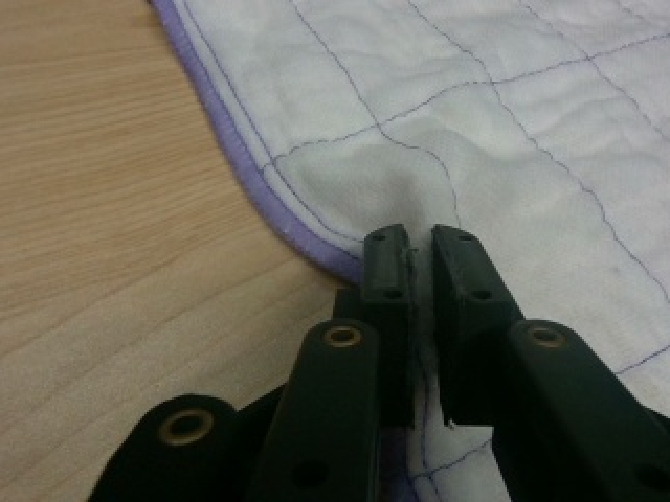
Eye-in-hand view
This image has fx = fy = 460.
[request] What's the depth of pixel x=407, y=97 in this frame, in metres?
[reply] about 0.145 metres
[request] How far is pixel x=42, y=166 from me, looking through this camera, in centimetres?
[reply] about 12.6 centimetres
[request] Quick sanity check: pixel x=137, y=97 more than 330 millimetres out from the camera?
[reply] no
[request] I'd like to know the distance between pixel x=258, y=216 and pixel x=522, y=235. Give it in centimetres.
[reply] about 7.1 centimetres
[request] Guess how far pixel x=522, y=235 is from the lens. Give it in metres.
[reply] about 0.121 metres
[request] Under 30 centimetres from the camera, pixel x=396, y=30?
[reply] yes
